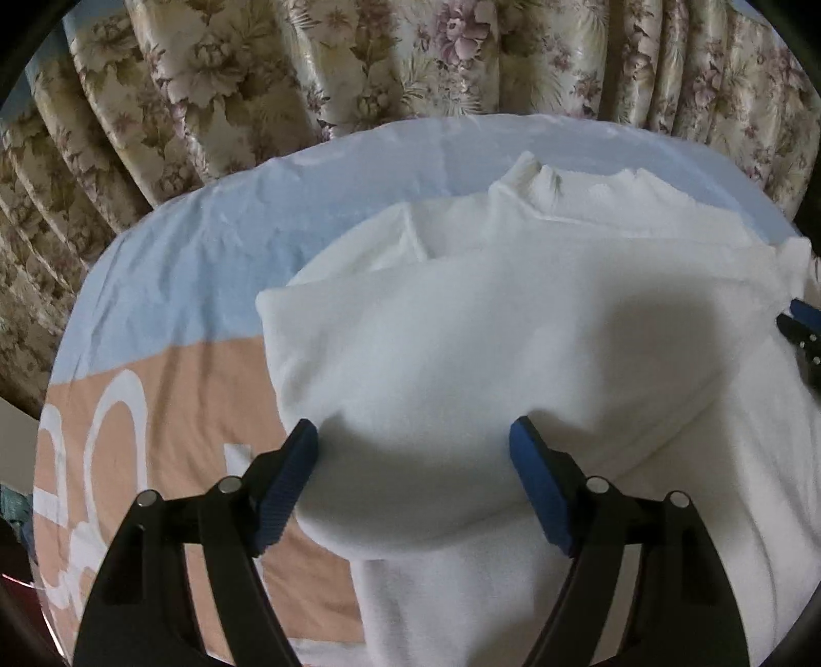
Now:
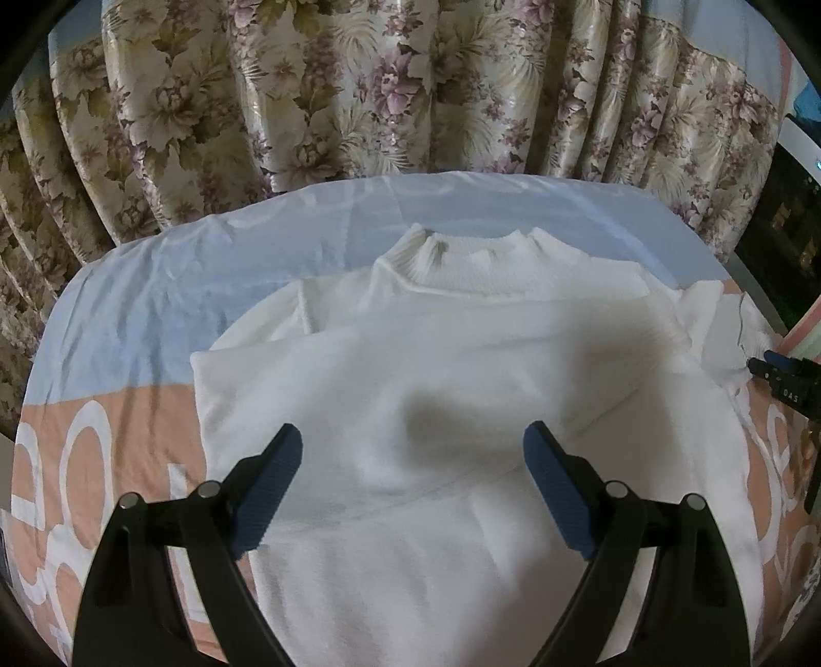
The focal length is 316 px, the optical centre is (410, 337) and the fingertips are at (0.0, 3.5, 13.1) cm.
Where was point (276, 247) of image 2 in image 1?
[360, 178]
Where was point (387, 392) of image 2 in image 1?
[549, 331]
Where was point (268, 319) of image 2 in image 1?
[367, 246]
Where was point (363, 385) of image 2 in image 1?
[516, 322]
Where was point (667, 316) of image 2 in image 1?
[772, 269]
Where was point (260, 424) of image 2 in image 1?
[375, 383]
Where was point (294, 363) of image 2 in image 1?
[411, 297]
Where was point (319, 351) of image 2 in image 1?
[446, 280]
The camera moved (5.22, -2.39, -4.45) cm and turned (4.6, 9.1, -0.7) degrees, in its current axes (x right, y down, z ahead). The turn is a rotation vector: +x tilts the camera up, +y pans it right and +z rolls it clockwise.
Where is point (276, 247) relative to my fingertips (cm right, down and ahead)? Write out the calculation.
Match in image 1: (360, 178)
Lens distortion: too large to triangulate
Depth by eye ≈ 27.7 cm
Right of the camera ≈ -12.9 cm
Down from the camera ≈ -8.7 cm
Offset = (right, down, depth) - fingertips = (-12.9, -8.7, 27.7) - (0.0, 3.5, 13.1) = (-12.9, -12.2, 14.6) cm
Between the fingers? no
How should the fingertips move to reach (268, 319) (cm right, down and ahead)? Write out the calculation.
Match in image 1: (367, 246)
Lens distortion: too large to triangulate
Depth by eye ≈ 21.3 cm
Right of the camera ≈ -10.3 cm
Down from the camera ≈ -1.3 cm
Offset = (right, down, depth) - fingertips = (-10.3, -1.3, 21.3) - (0.0, 3.5, 13.1) = (-10.3, -4.8, 8.2) cm
Between the fingers? no
